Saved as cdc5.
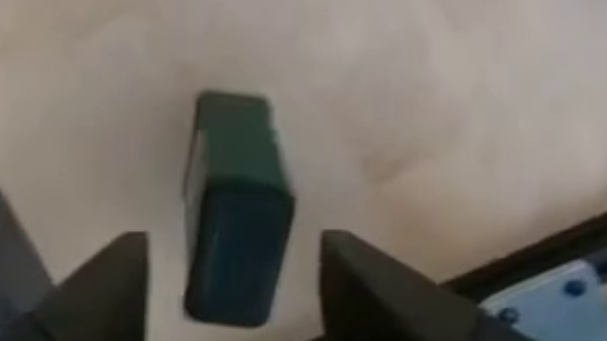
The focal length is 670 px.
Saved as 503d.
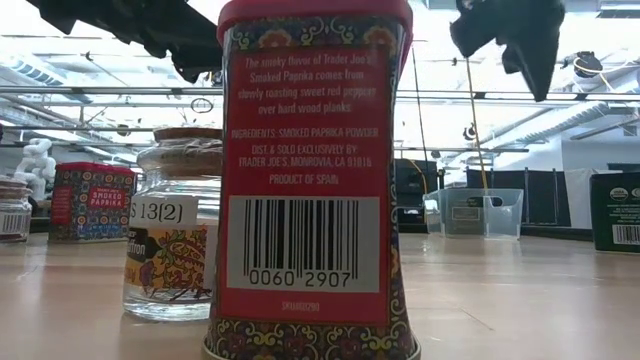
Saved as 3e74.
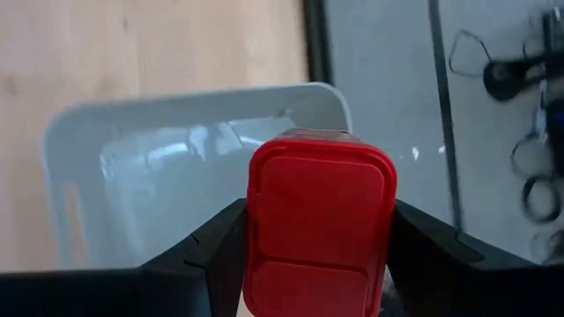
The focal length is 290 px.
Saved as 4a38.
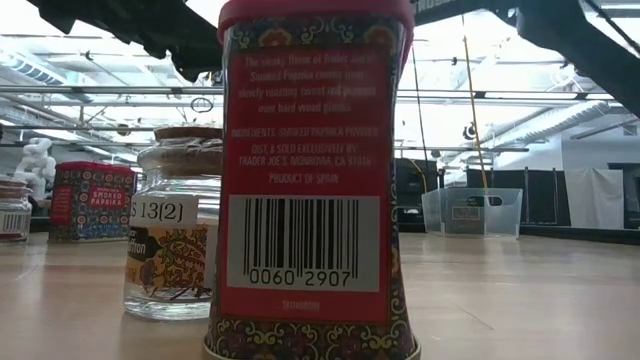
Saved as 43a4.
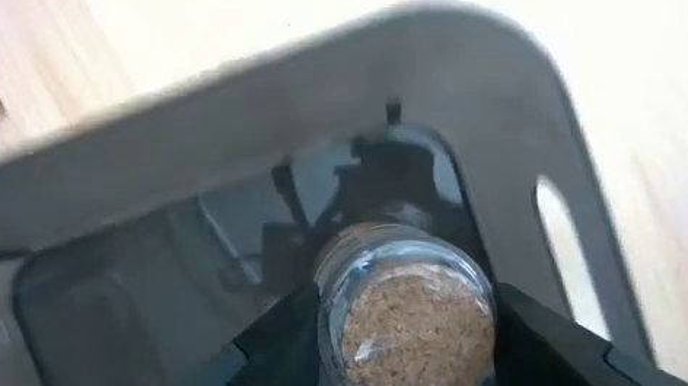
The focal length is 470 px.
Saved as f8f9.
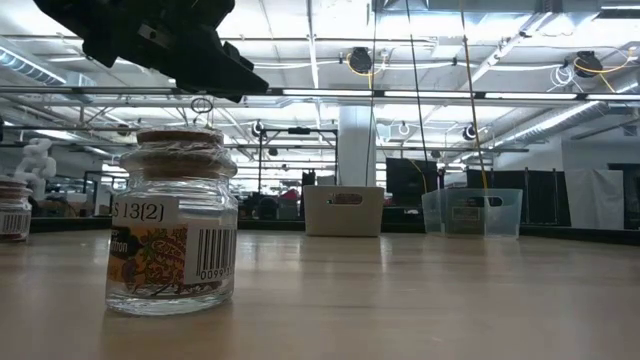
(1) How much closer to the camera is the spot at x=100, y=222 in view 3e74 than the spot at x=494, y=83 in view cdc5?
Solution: 70mm
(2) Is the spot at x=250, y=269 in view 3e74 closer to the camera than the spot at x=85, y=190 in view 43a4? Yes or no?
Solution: yes
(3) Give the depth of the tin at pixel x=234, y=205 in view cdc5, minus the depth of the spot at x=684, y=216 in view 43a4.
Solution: 63mm
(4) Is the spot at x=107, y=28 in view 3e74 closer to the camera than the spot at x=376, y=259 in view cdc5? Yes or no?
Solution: no
